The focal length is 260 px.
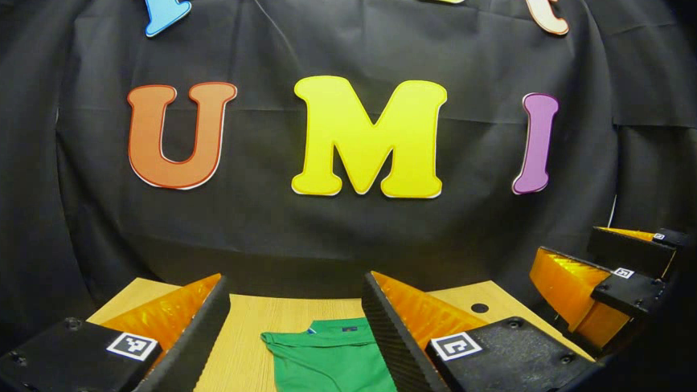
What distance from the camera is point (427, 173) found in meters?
0.539

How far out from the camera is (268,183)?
49.7 centimetres

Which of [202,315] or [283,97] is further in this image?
[283,97]

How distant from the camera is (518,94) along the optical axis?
1.694 feet

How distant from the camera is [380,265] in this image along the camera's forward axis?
0.600 metres

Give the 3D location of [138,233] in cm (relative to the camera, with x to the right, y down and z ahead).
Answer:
(-51.8, 13.0, 48.6)

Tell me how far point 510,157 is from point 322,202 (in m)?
0.486

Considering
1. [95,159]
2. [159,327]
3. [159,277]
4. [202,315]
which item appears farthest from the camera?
[159,277]

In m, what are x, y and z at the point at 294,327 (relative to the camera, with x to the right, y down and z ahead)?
(-0.105, 0.340, 0.502)

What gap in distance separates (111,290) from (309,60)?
0.982m

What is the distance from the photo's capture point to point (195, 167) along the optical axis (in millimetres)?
464

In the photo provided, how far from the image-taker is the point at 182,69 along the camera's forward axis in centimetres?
39.9

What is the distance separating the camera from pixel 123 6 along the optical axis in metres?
0.278

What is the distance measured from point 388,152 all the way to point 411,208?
15.2 centimetres

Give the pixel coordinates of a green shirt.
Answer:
(330, 363)

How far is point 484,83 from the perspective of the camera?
500 millimetres

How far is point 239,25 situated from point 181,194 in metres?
0.444
